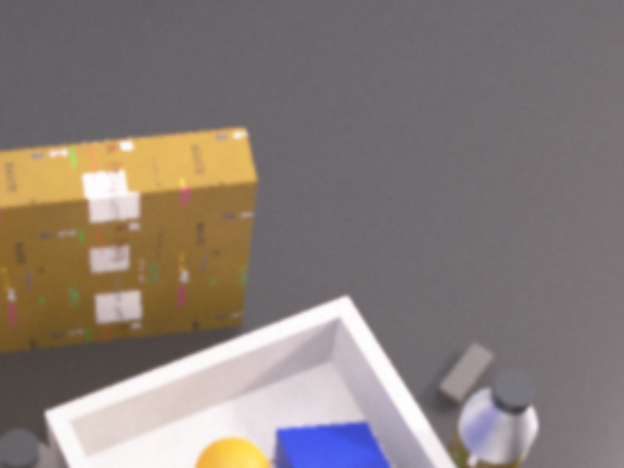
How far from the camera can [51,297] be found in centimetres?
102.8

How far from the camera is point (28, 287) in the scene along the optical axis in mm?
1011

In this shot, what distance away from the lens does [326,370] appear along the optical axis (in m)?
1.10

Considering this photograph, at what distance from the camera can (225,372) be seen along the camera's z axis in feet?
3.37

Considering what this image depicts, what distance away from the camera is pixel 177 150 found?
0.97 metres
